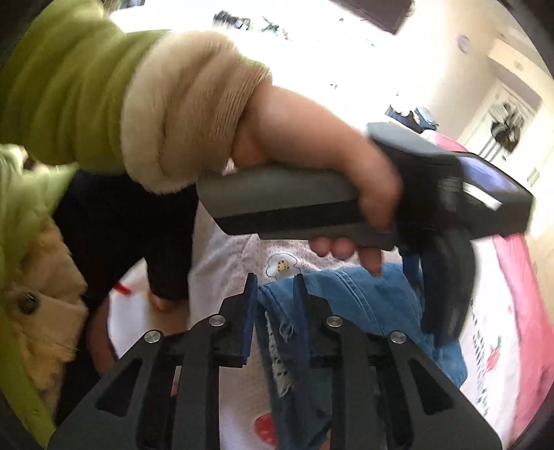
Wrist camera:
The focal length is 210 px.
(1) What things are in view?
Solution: Hand, handheld device, denim garment, patterned sheet, pink fabric, gripper jaws
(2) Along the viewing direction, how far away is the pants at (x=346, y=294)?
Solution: 5.8 in
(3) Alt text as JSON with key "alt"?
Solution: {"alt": "A person in a green sleeve holds a grey and black device over blue denim on a patterned sheet."}
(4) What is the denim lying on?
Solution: The denim is lying on a light sheet with a printed pattern.
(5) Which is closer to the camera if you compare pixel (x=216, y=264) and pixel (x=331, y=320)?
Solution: Pixel (x=331, y=320)
